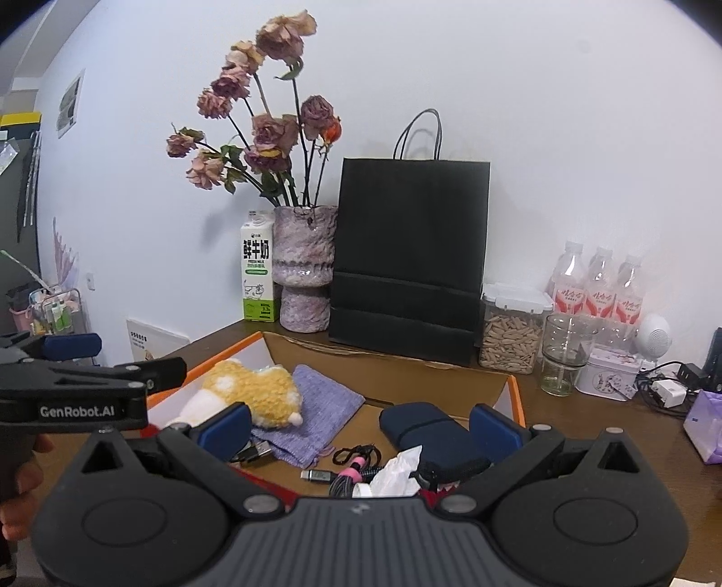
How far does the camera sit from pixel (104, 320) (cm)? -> Roughly 123.9 centimeters from the viewpoint.
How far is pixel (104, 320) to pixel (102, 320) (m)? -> Just about 0.033 meters.
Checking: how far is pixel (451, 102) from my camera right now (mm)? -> Somewhere near 512 millimeters.
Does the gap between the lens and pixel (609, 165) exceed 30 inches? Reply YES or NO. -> NO.
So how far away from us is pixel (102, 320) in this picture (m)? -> Around 1.250 meters.
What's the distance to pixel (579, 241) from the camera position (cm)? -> Looks like 50.4 centimeters.
